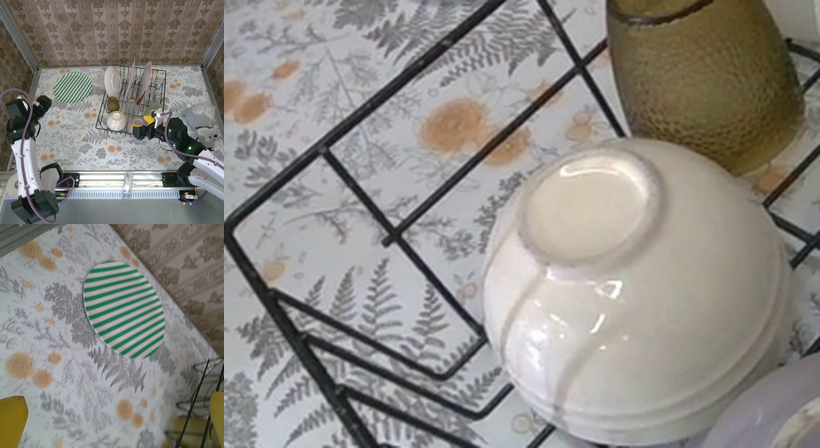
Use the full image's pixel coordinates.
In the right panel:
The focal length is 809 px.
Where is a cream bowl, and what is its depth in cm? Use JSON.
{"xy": [637, 283], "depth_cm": 25.0}
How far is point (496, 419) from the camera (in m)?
0.329
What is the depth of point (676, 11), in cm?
29.3
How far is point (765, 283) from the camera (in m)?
0.259
